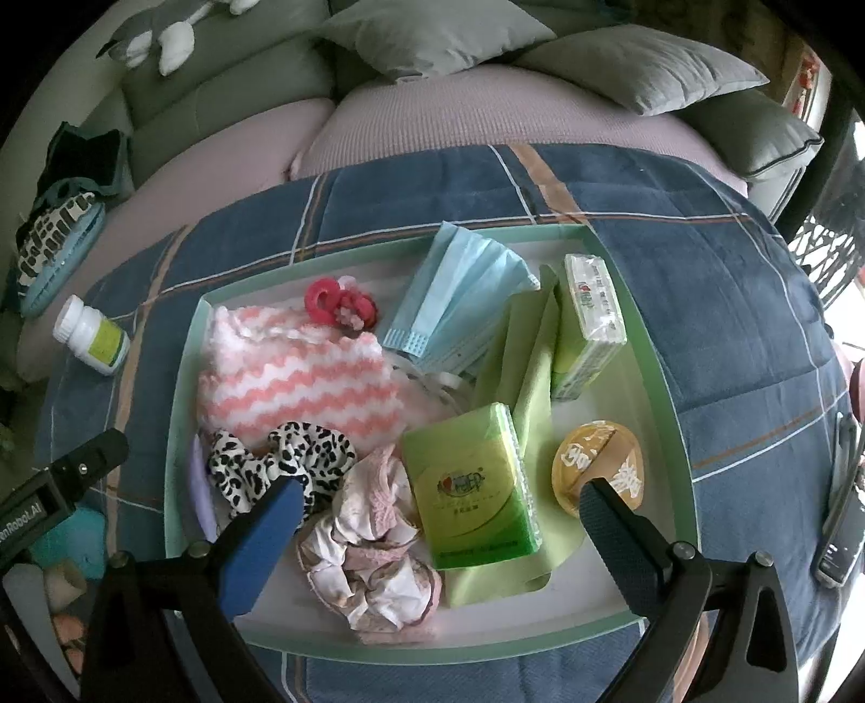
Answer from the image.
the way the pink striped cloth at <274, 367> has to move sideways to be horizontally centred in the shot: right.
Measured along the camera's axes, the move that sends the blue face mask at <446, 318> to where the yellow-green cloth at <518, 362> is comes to 1.3 in right, 0.9 in down and 0.7 in back.
